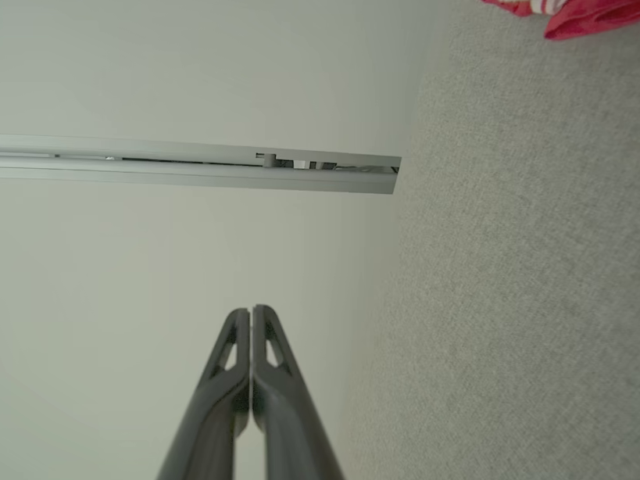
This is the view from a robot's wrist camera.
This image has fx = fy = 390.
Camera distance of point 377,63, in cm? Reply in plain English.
The camera is separated from point 377,63 by 64.9 centimetres.
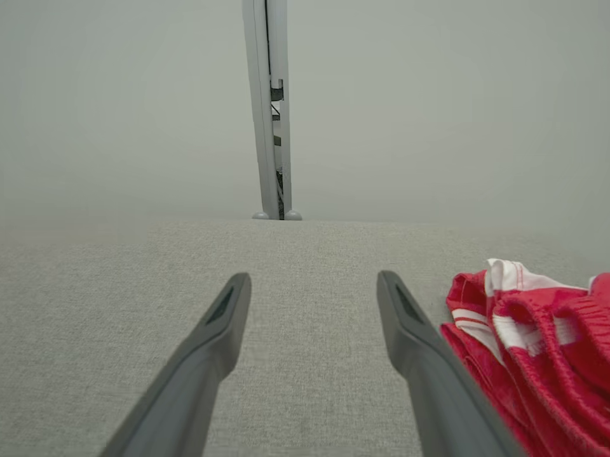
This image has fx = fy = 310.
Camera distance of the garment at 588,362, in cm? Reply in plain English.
The camera is separated from the garment at 588,362 by 14.8 centimetres.
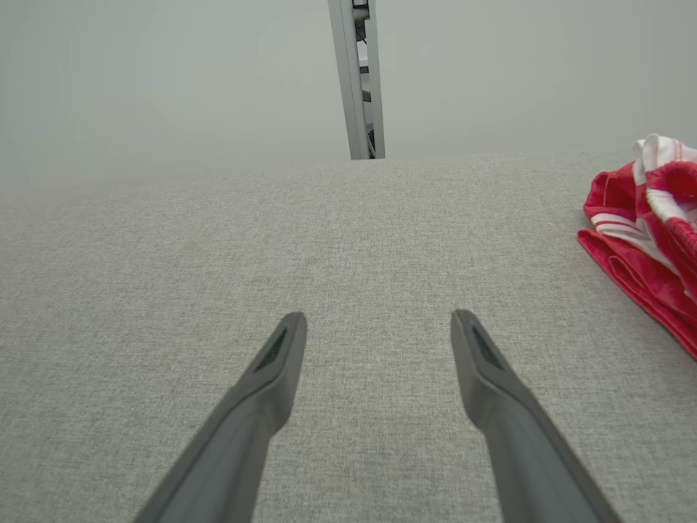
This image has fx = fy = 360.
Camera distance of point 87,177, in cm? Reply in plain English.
The camera is separated from point 87,177 by 78.2 centimetres.
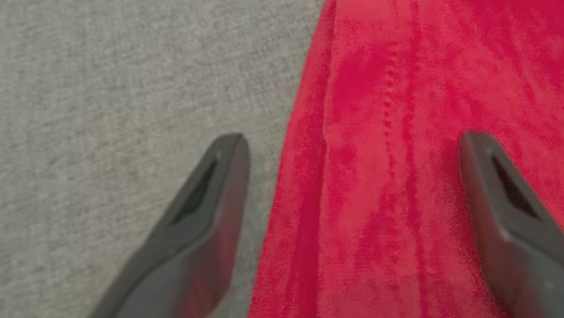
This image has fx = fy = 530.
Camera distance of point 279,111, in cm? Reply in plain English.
The camera is separated from point 279,111 by 11.4 centimetres.
